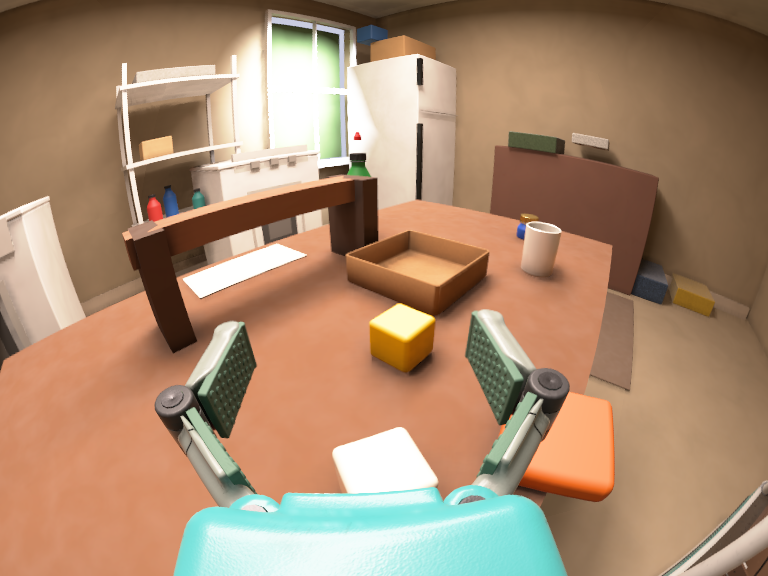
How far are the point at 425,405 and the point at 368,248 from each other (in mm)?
323

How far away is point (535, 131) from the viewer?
2481 millimetres

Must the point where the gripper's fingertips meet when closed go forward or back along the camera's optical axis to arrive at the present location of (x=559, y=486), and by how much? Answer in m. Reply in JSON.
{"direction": "forward", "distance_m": 0.048}

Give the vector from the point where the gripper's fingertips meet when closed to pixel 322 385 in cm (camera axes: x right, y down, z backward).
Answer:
(-5.4, 8.1, -18.6)

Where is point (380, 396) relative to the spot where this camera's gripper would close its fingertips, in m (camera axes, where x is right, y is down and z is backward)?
(0.007, 0.087, -0.173)

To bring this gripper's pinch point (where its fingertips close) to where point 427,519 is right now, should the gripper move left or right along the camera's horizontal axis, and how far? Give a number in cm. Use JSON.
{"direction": "right", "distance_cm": 1.8}

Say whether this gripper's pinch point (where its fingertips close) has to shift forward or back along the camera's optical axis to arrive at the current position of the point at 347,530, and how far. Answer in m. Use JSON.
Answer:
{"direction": "back", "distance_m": 0.092}

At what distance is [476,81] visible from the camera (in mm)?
2625

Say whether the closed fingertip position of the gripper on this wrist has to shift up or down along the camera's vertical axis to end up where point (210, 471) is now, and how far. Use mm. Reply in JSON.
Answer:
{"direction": "down", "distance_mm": 27}

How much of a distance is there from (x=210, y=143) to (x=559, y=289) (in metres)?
2.612

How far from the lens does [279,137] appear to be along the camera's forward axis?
2.878m

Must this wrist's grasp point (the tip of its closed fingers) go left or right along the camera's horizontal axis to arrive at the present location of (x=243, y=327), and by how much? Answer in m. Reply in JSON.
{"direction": "left", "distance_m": 0.048}

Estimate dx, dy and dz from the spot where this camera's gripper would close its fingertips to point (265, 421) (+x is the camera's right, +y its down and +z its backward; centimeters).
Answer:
(-10.4, 10.6, -13.8)

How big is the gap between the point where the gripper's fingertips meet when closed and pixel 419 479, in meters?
0.104

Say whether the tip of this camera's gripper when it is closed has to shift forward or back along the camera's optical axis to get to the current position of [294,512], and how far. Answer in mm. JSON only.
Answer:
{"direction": "back", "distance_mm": 86}

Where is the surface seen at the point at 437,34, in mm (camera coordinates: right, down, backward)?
(577, -2736, -2617)

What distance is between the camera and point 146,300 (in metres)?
0.479

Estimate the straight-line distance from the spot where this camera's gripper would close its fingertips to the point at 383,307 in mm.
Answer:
328

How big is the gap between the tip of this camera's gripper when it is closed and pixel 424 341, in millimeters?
215

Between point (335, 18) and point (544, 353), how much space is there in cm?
383.7
